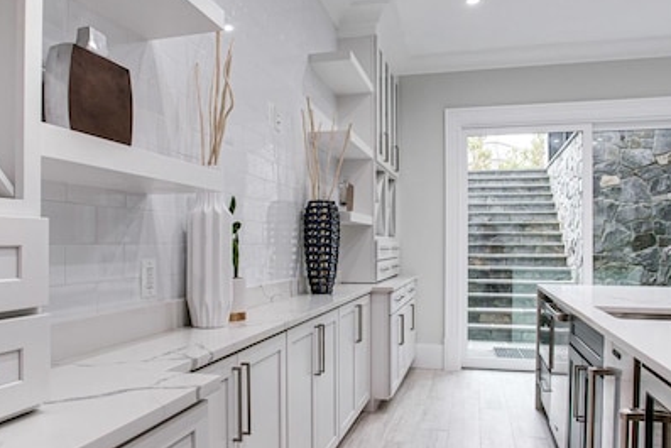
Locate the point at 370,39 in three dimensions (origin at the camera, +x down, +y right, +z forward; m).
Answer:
(-1.35, 0.25, 4.23)

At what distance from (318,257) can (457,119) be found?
105 inches

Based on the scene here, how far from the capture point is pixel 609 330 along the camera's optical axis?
1807 mm

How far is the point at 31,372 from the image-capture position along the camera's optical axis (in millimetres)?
902

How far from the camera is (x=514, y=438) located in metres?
3.22

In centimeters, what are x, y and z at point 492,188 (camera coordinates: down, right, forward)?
(-32, 144, 525)

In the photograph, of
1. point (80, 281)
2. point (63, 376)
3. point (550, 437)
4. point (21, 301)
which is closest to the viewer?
point (21, 301)

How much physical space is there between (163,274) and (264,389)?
51cm

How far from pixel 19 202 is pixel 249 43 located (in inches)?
73.6

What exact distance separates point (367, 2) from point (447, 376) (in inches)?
121

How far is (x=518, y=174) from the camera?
5.22 meters

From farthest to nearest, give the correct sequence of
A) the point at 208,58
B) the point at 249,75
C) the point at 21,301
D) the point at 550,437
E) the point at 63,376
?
the point at 550,437, the point at 249,75, the point at 208,58, the point at 63,376, the point at 21,301

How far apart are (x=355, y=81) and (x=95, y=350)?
2.90 metres

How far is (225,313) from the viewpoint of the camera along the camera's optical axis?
190 cm

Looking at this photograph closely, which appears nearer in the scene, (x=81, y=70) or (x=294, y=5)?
(x=81, y=70)

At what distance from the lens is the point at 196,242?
186cm

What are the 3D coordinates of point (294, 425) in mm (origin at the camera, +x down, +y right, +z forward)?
(768, -156, 2095)

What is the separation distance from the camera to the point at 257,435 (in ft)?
5.70

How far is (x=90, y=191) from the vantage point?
1536 mm

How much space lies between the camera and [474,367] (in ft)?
16.9

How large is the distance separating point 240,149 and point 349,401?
58.9 inches

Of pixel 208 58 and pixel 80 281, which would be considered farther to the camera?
pixel 208 58

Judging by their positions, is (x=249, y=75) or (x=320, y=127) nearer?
(x=249, y=75)
